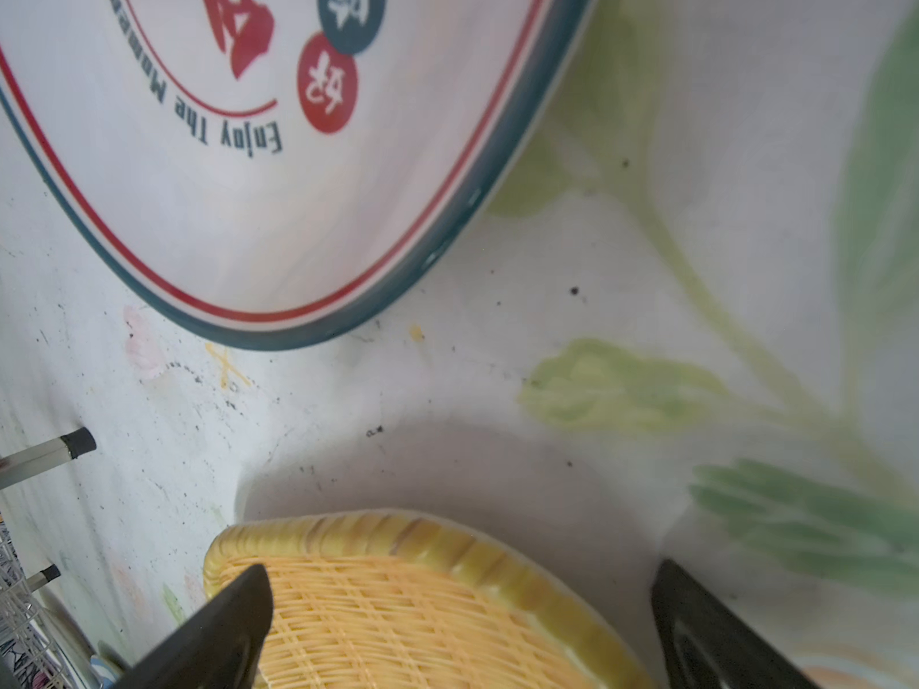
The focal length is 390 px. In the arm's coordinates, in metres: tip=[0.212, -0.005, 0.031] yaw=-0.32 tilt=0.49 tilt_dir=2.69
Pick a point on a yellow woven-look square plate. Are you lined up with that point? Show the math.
Yellow woven-look square plate: at (397, 596)
Spot straight below the gripper: (463, 580)
Error right in the picture: about -0.022 m
Error up in the picture: about -0.018 m
Picture right, in the arm's axes = (cos(yaw), sin(yaw)) = (cos(-0.32), sin(-0.32)) = (0.949, -0.315)
Picture up, in the arm's axes = (-sin(yaw), cos(yaw)) = (0.315, 0.949)
Move = error right * picture right + error up * picture up = -0.022 * (0.949, -0.315) + (-0.018) * (0.315, 0.949) = (-0.027, -0.010) m
Goal = tip + move = (0.212, -0.005) + (-0.027, -0.010) = (0.185, -0.015) m
Distance to move = sqrt((-0.027)^2 + (-0.010)^2) = 0.029 m
Lined up (within 0.02 m)? 0.029 >= 0.02, so no
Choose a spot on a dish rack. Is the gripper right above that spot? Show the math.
Dish rack: at (10, 465)
Spot straight below the gripper: (463, 580)
Error right in the picture: about -0.297 m
Error up in the picture: about -0.063 m (measured in the arm's xy plane; from this camera angle, the point appears above the landing spot)
Picture right, in the arm's axes = (cos(yaw), sin(yaw)) = (cos(-0.32), sin(-0.32)) = (0.949, -0.315)
Picture up, in the arm's axes = (-sin(yaw), cos(yaw)) = (0.315, 0.949)
Move = error right * picture right + error up * picture up = -0.297 * (0.949, -0.315) + (-0.063) * (0.315, 0.949) = (-0.302, 0.034) m
Goal = tip + move = (0.212, -0.005) + (-0.302, 0.034) = (-0.090, 0.029) m
Distance to move = sqrt((-0.302)^2 + 0.034^2) = 0.304 m
Lined up (within 0.02 m)? 0.304 >= 0.02, so no
